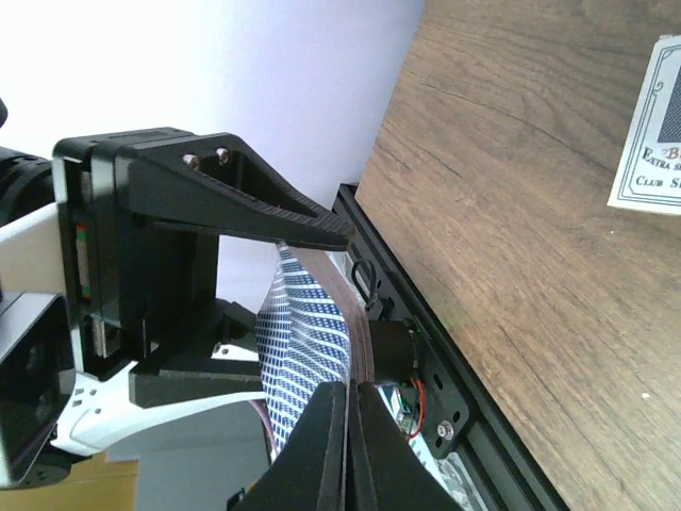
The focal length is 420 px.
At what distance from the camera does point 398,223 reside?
0.476m

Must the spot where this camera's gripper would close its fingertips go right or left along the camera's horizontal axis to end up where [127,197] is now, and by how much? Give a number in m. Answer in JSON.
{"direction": "left", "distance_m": 0.071}

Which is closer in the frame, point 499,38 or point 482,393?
point 482,393

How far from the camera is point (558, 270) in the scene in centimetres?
28.3

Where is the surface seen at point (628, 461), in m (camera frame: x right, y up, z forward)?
(0.162, -0.115, 0.230)

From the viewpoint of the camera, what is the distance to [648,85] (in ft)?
0.727

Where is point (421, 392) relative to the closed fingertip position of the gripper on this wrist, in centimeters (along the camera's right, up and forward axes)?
(7.6, -9.3, 28.9)

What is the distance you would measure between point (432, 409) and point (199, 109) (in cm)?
44.4

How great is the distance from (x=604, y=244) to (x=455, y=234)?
141 mm

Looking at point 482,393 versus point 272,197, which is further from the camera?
point 482,393

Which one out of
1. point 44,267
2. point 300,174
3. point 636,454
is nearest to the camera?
point 44,267

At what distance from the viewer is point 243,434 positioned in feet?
10.129

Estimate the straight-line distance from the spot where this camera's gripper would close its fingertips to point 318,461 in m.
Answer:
0.037

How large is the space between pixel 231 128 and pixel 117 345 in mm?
429

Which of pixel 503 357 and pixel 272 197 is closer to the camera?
pixel 272 197

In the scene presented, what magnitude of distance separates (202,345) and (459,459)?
0.864 feet

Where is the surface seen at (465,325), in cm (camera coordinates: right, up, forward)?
(11.0, -6.0, 35.9)

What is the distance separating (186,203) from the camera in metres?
0.136

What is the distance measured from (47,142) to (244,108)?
0.240 meters

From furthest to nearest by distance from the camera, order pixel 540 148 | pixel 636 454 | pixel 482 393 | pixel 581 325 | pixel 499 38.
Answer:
pixel 499 38
pixel 482 393
pixel 540 148
pixel 581 325
pixel 636 454

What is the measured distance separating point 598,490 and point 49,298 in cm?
29.7

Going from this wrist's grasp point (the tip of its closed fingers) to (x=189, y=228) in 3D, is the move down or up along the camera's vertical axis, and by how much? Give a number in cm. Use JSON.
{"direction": "up", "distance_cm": 4.4}

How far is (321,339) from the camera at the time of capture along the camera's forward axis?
123mm

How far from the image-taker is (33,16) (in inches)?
16.94

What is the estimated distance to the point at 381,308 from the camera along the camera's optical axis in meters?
0.463

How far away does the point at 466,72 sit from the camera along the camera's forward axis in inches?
15.38

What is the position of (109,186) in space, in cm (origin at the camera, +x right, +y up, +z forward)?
(-7.5, 2.3, 13.6)
